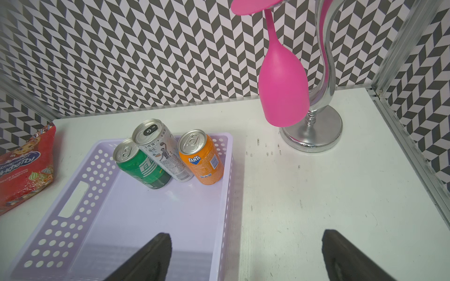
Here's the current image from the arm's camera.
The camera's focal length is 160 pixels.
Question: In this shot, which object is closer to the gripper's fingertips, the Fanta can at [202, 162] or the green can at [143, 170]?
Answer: Fanta can

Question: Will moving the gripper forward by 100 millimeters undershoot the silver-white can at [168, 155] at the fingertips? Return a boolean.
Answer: true

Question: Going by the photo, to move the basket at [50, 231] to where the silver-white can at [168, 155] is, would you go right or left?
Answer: right

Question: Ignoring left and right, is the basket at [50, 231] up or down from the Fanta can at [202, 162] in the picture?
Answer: down

